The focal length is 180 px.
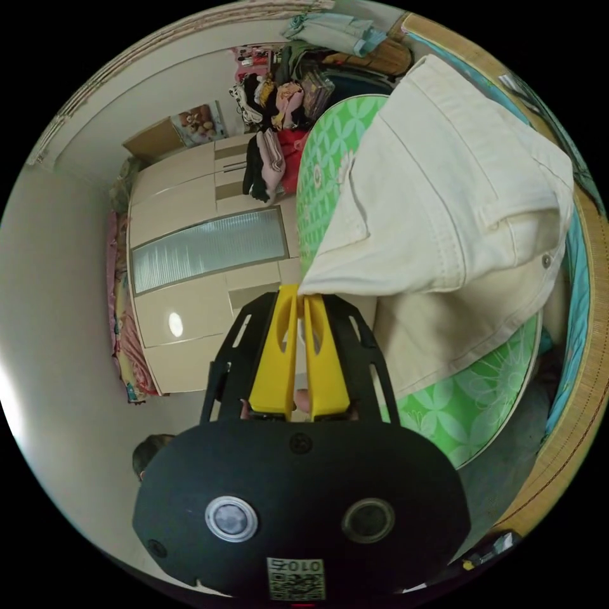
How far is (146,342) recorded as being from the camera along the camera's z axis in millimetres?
1463

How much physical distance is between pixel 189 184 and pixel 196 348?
5.838ft

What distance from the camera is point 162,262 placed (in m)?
1.470

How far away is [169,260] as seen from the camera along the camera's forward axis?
1.481m

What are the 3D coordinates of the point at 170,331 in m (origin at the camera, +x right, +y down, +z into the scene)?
(-1.366, 0.208, 1.511)

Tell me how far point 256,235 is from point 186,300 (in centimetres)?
93.5

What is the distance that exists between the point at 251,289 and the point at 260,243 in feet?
1.478

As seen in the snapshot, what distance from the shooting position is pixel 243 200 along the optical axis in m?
1.543

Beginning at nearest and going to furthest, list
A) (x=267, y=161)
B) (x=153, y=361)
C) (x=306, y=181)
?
(x=306, y=181) → (x=267, y=161) → (x=153, y=361)

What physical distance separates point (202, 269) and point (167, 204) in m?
0.940

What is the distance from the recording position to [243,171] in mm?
1502

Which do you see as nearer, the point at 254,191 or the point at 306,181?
the point at 306,181

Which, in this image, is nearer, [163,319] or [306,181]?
[306,181]

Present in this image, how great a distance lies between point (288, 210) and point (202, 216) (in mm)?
889

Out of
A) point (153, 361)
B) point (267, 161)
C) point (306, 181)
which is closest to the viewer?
point (306, 181)

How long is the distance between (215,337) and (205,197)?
57.62 inches

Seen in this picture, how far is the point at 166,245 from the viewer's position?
1.463 metres

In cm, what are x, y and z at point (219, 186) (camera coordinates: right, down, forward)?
(-89.7, -131.1, 148.5)

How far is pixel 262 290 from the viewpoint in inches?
64.89

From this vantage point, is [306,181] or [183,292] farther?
[183,292]

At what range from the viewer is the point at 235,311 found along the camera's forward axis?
161.7 cm

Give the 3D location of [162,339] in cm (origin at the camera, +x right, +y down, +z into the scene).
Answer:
(-148.2, 29.2, 149.7)

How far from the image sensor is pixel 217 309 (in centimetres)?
158.4
